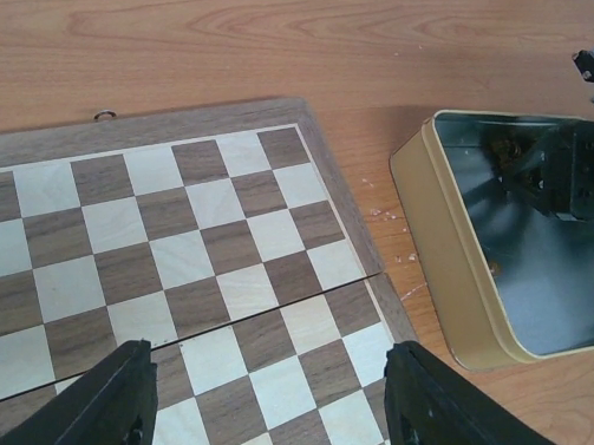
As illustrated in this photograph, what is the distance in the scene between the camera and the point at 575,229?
433 mm

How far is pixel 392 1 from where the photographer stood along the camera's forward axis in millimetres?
482

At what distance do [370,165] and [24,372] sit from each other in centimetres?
27.6

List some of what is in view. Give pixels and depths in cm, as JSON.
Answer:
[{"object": "board", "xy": [129, 226], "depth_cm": 25.9}]

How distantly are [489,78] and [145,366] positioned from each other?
19.38 inches

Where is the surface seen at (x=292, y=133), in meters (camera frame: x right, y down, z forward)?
(-0.004, -0.063, 0.330)

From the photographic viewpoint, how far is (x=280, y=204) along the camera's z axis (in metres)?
0.301

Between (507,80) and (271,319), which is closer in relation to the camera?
(271,319)

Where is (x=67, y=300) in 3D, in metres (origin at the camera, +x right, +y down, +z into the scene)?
(-0.118, 0.040, 0.231)

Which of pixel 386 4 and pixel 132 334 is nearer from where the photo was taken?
pixel 132 334

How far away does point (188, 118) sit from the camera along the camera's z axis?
0.303 metres

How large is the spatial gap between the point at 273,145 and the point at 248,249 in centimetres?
8.1

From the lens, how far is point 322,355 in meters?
0.270

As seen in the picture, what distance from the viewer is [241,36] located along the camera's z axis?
1.260 ft

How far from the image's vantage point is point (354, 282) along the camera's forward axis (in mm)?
298

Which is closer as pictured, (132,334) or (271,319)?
(132,334)

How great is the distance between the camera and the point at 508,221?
407mm

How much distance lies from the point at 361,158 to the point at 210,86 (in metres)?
0.133
